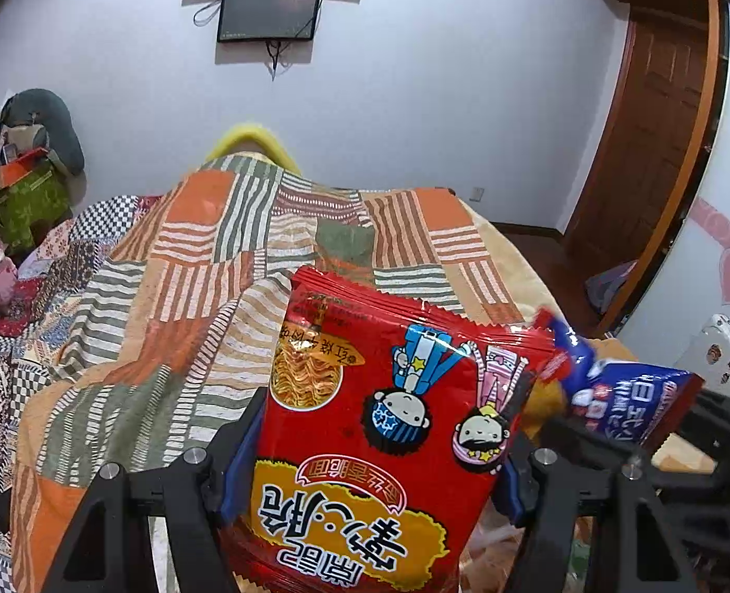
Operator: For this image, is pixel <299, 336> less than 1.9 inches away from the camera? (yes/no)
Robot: no
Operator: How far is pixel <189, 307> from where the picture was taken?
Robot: 16.9 inches
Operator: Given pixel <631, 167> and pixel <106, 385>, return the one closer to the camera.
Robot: pixel <106, 385>
